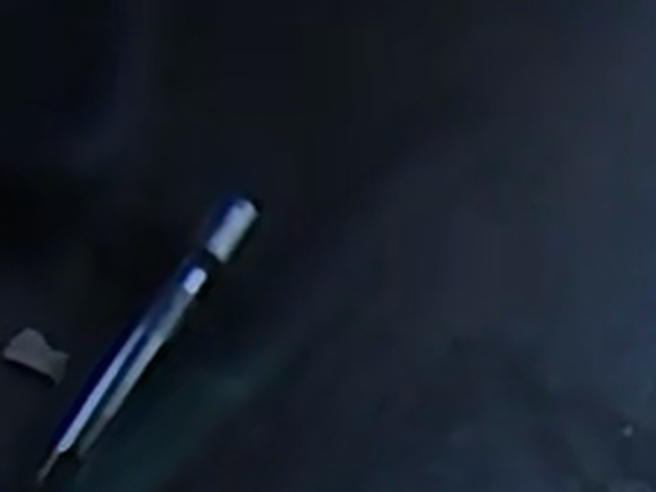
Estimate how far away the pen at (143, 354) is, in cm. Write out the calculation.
Edges: (246, 199), (35, 489)
True span across the view ≈ 12.2 cm
Span in the image = √((246 − 35)² + (489 − 199)²) = 359 px
Focal length ≈ 1640 px
Distance from the camera = focal length × true span / span in the image = 1640 × 12.2 / 359 = 55.7 cm
